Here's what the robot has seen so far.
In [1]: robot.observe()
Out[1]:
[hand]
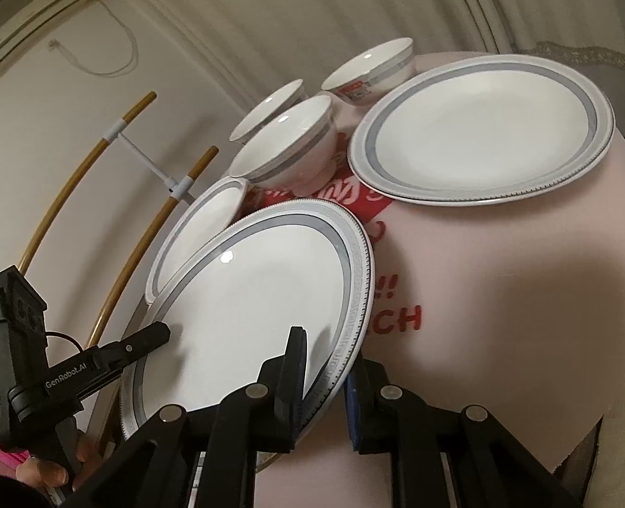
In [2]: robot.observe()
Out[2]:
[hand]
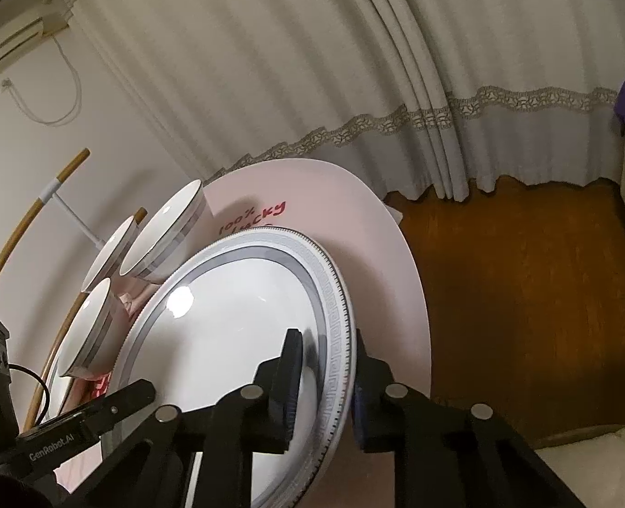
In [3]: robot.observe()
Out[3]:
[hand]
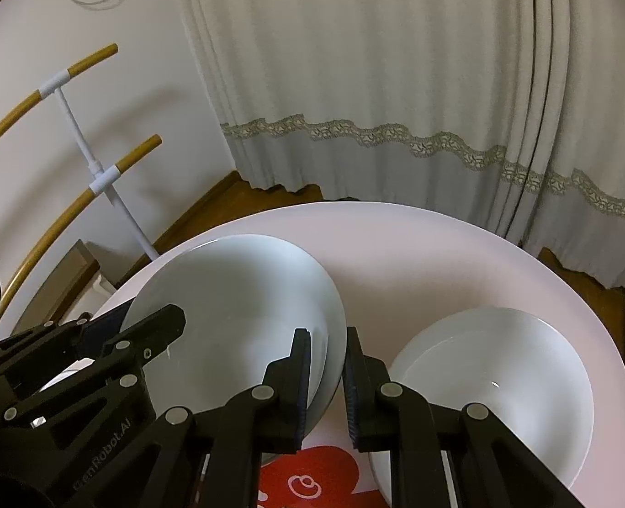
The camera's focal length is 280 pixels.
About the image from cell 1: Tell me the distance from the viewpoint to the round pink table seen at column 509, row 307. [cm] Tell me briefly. 10 centimetres.
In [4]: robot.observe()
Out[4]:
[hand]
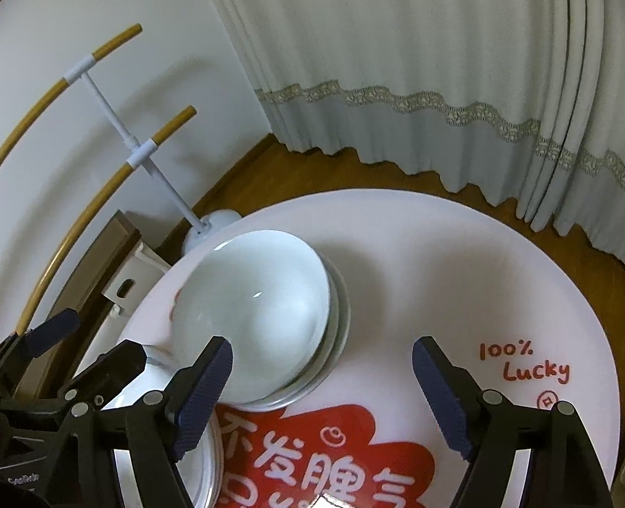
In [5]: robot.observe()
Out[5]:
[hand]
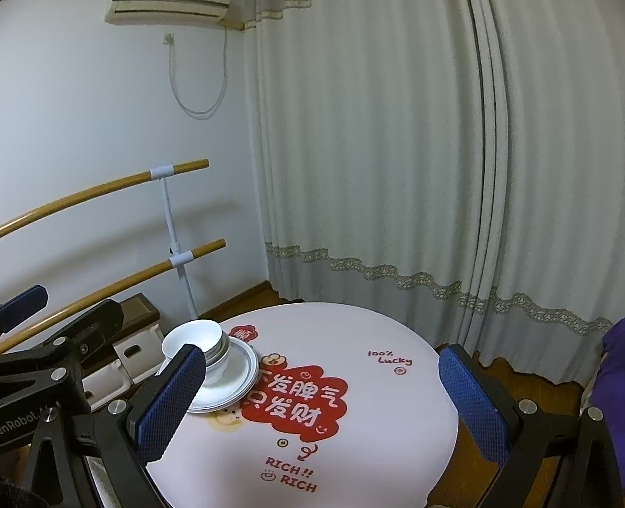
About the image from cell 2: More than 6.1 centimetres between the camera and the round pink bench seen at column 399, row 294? Yes
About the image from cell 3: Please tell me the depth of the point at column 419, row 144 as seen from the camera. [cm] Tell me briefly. It's about 89 centimetres away.
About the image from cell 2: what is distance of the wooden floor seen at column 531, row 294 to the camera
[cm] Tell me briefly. Maybe 67 centimetres.
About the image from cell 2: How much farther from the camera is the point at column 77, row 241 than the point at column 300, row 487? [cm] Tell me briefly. 107 centimetres farther.
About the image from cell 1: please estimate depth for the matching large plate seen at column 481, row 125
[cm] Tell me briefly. Estimated at 16 centimetres.
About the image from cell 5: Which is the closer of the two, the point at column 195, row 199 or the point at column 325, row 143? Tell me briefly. The point at column 325, row 143 is the nearer one.
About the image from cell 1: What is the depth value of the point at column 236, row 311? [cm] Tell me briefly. 19 centimetres or so.
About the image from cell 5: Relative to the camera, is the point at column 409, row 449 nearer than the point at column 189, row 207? Yes
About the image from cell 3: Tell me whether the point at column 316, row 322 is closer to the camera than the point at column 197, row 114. Yes
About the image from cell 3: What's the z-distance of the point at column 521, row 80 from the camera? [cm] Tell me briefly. Somewhere near 50 centimetres.
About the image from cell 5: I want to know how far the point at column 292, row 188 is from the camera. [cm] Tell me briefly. About 167 centimetres from the camera.
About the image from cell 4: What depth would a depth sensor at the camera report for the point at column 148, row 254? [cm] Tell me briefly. It's about 105 centimetres away.
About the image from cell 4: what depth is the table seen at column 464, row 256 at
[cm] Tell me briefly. Estimated at 23 centimetres.
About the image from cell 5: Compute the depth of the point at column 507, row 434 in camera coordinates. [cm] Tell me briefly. 6 centimetres, roughly.
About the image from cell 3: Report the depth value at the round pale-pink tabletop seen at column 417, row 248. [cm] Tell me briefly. Around 23 centimetres.
